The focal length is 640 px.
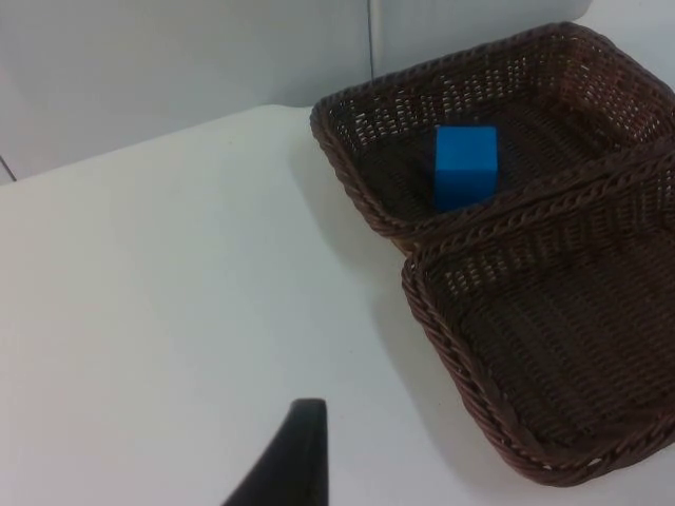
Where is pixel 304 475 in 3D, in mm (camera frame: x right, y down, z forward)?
(-5, 29, 90)

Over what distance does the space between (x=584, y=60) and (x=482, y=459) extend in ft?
1.293

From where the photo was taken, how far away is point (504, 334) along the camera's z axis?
0.483m

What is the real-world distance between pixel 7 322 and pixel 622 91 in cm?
57.2

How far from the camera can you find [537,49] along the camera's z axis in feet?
2.055

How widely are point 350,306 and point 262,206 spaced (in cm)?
14.7

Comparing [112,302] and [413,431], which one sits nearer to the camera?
[413,431]

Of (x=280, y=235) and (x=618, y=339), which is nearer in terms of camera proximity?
(x=618, y=339)

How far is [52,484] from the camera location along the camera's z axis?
457 millimetres

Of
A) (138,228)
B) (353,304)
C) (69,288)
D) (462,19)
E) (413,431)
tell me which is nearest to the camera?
(413,431)

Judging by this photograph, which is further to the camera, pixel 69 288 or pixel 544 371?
pixel 69 288

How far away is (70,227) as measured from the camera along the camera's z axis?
0.616 m

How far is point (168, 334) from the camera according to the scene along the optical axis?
528 mm

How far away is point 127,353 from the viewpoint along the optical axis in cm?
52.0

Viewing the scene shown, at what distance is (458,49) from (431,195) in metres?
0.267

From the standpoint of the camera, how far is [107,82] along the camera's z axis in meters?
0.624

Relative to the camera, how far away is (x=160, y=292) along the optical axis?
556 mm

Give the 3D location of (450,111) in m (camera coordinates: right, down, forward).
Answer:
(0.106, -0.149, 0.629)

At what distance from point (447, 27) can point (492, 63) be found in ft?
0.453

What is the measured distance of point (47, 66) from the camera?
0.593 m

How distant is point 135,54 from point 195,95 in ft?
0.242

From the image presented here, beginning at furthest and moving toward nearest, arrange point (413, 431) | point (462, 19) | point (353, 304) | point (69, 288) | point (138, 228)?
1. point (462, 19)
2. point (138, 228)
3. point (69, 288)
4. point (353, 304)
5. point (413, 431)

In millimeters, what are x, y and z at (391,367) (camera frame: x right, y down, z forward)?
(38, 78, 491)
